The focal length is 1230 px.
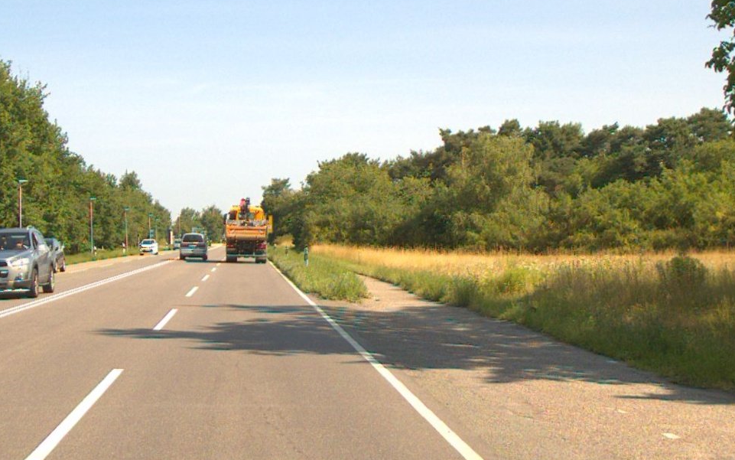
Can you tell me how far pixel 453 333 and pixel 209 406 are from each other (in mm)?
10340

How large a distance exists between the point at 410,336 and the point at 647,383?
20.3 feet

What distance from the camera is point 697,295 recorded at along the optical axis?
80.7 ft

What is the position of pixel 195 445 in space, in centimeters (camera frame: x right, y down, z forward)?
(-128, 153, 912)

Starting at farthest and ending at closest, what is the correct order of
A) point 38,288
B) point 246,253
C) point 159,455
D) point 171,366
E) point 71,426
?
point 246,253 > point 38,288 > point 171,366 > point 71,426 > point 159,455

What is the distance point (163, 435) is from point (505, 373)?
6437 mm

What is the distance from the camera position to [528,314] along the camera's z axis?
903 inches

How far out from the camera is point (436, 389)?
1313cm

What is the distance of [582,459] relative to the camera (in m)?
9.22

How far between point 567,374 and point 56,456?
7.92 m

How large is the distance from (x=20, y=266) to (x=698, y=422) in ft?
72.2

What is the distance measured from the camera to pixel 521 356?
1735cm

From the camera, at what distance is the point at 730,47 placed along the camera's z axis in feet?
72.6

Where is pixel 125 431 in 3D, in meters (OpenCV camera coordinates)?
(-1.91, 1.52, 9.67)

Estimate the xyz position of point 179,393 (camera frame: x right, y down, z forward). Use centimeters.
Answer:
(-186, 154, 1214)

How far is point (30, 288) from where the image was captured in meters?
30.4

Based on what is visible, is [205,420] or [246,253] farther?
[246,253]

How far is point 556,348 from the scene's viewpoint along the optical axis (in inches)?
736

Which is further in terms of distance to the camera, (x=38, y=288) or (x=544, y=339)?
(x=38, y=288)

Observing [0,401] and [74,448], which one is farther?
[0,401]

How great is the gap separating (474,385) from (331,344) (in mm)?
4625

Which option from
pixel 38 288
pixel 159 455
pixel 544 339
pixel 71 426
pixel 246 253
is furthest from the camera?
pixel 246 253

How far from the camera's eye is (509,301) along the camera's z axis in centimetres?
2767
